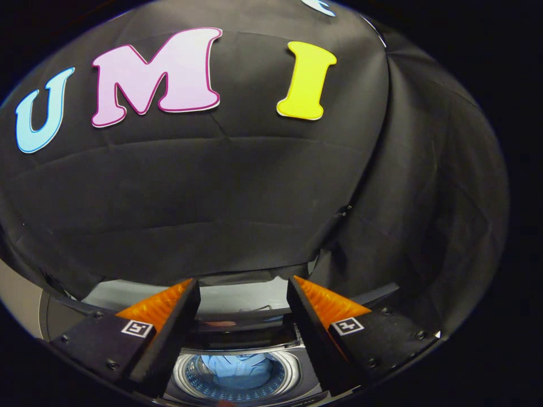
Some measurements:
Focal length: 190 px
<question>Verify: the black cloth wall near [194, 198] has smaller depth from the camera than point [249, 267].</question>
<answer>Yep</answer>
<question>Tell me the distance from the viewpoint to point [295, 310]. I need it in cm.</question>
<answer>Around 11.4 cm</answer>
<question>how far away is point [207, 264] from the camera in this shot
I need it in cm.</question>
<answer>Around 72.6 cm</answer>
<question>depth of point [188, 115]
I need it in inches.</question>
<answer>Around 15.2 in</answer>
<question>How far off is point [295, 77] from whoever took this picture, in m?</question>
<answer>Around 0.401 m</answer>
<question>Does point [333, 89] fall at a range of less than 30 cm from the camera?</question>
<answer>Nope</answer>
